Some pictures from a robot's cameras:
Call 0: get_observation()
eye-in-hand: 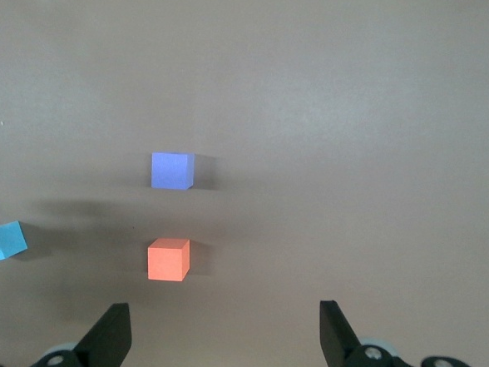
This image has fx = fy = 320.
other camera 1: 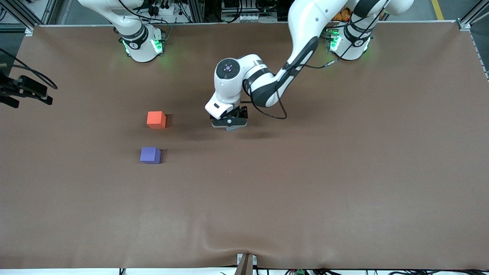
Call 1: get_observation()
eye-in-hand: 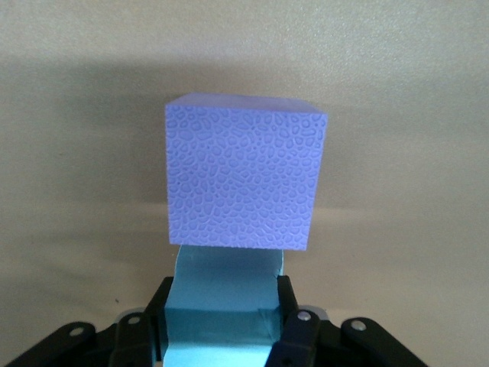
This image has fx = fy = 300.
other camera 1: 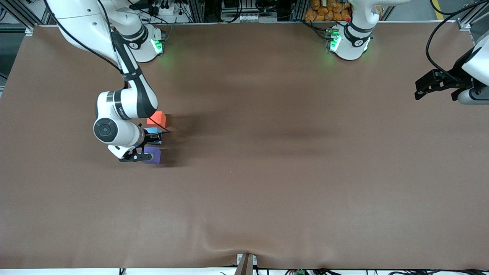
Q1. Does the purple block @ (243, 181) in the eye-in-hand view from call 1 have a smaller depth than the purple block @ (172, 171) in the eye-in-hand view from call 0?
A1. yes

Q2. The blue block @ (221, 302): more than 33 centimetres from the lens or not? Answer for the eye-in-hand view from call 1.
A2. no

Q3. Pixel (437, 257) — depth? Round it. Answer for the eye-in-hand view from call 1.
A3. 20 centimetres

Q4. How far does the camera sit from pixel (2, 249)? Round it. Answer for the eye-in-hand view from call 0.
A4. 59 centimetres

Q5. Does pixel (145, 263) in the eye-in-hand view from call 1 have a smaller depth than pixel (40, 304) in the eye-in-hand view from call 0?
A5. yes

